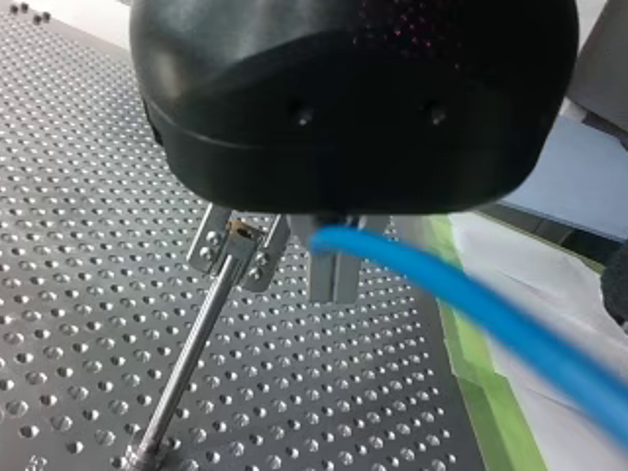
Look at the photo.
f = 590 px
Prompt: What is the depth value of the surface at 214,287? Answer in millimeters. Format: JSON
Response: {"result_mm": 225}

Prompt: What is the depth value of the surface at 281,236? Answer in millimeters. Format: JSON
Response: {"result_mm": 214}

Prompt: What is the depth value of the surface at 269,305? Answer in millimeters. Format: JSON
Response: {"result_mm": 413}

